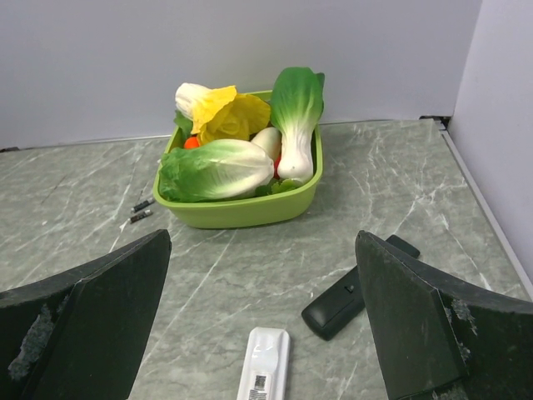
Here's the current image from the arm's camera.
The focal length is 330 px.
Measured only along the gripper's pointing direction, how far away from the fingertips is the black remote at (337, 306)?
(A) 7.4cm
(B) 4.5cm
(A)
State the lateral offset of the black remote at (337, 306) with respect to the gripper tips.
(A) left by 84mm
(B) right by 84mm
(B)
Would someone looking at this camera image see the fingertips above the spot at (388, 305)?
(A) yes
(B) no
(A)
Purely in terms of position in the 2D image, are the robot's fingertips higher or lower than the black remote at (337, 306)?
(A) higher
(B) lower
(A)
